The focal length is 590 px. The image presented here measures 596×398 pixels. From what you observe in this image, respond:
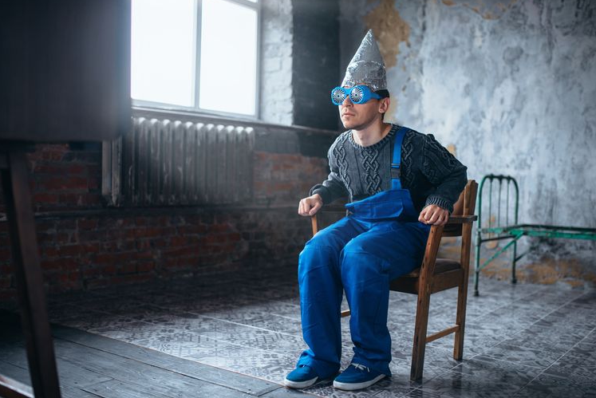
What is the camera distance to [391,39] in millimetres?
5719

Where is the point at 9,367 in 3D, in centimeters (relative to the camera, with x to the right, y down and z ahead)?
(-115, 67, 235)

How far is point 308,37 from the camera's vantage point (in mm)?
5773

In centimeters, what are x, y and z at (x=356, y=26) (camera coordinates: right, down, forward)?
(59, -176, 603)

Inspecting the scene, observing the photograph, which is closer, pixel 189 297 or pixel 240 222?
pixel 189 297

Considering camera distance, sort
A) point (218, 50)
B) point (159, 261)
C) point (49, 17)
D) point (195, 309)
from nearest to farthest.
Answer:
point (49, 17)
point (195, 309)
point (159, 261)
point (218, 50)

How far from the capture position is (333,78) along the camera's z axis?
20.0 feet

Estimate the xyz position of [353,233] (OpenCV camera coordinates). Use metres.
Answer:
(0.23, 0.14, 2.44)

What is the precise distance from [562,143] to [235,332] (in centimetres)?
315

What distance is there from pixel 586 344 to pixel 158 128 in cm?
306

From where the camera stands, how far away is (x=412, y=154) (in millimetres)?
2396

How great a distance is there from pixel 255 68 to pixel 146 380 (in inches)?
158

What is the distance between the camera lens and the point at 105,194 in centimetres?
400

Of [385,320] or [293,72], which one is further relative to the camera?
[293,72]

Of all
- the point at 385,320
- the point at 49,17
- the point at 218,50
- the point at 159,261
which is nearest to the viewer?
the point at 49,17

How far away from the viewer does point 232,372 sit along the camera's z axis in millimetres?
2339

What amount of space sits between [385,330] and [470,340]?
0.97 m

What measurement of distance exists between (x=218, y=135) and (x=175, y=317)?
1.85 m

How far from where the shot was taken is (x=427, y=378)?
2.34 m

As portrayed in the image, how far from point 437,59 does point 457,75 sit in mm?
258

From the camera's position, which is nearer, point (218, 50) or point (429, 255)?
point (429, 255)

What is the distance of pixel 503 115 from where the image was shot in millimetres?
4998

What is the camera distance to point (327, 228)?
7.93 ft
